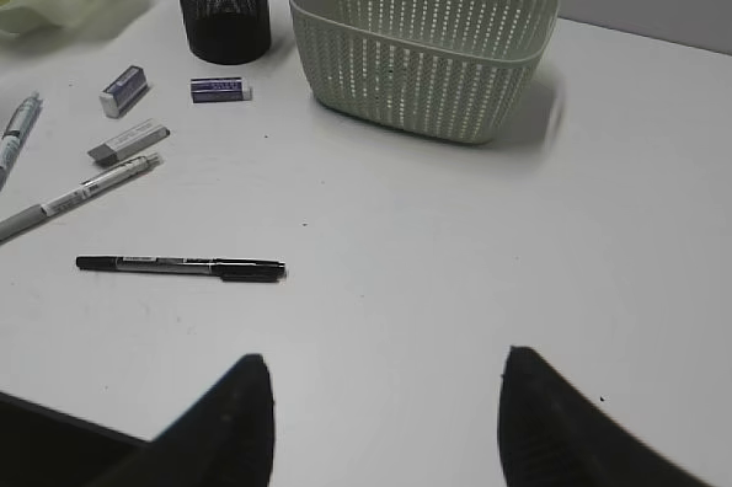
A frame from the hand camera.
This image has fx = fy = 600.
**Along the hand's own axes, what displacement gets it to the basket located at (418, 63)?
A: left by 1.1 inches, down by 1.1 inches and forward by 14.8 inches
B: right by 1.1 inches, down by 1.1 inches and forward by 14.8 inches
C: right by 1.1 inches, up by 1.1 inches and forward by 14.8 inches
D: left by 1.1 inches, up by 1.1 inches and forward by 14.8 inches**
C: right by 1.1 inches, up by 1.1 inches and forward by 14.8 inches

**Which direction, left or right, aligns the end effector with the black pen?
A: left
B: right**
A: left

**fingertips to the black pen, forward component along the gripper's axis only?
A: 10.9 inches
B: 18.5 inches**
A: 10.9 inches

